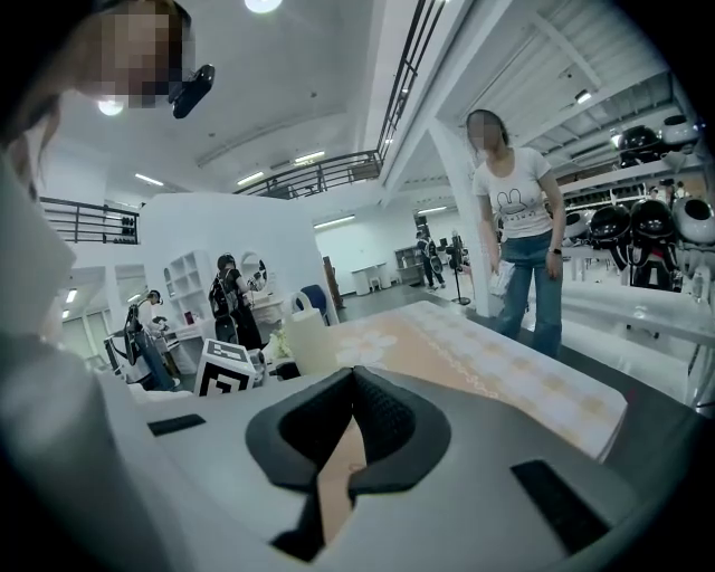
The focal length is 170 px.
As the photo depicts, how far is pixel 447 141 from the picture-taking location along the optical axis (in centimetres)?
138.8

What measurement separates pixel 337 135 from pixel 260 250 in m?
6.020

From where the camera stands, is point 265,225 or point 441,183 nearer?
point 265,225

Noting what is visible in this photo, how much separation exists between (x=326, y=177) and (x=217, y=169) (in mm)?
4488

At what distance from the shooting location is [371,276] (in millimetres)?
5073

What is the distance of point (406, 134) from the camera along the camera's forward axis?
2001mm

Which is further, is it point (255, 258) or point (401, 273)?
point (401, 273)

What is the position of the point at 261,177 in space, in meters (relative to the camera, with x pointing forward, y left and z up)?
(5.735, 3.776, 4.329)

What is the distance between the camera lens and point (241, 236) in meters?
2.377

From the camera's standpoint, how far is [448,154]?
57.53 inches

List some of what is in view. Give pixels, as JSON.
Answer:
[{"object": "person", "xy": [521, 222]}]

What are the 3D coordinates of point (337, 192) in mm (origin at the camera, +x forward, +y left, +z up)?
(4007, 420, 2307)

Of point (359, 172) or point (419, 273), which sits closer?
point (359, 172)

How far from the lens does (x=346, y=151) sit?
6.092 meters

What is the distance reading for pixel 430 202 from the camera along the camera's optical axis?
4.880 meters

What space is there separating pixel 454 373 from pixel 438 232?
5536mm

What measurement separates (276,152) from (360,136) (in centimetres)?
322.1

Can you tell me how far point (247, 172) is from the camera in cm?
551.7
